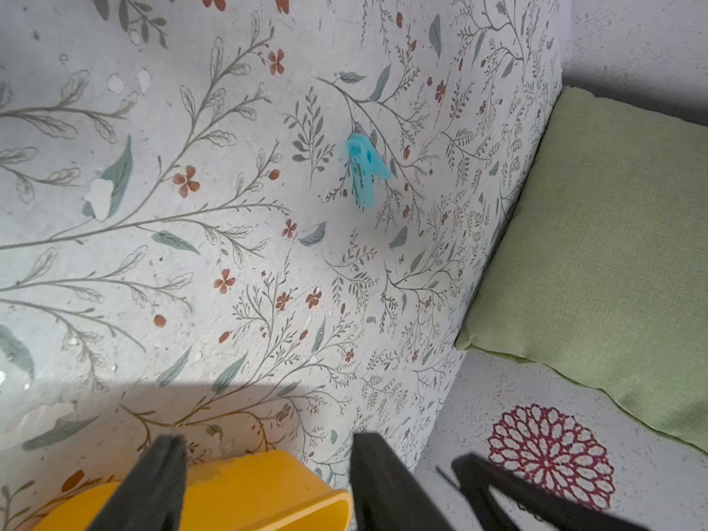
### What's the camera depth reading for the spot at pixel (22, 193)?
0.111 m

### What's the camera depth reading for the spot at pixel (81, 64)?
0.113 m

### What's the camera depth reading for the spot at pixel (0, 448)?
0.132 m

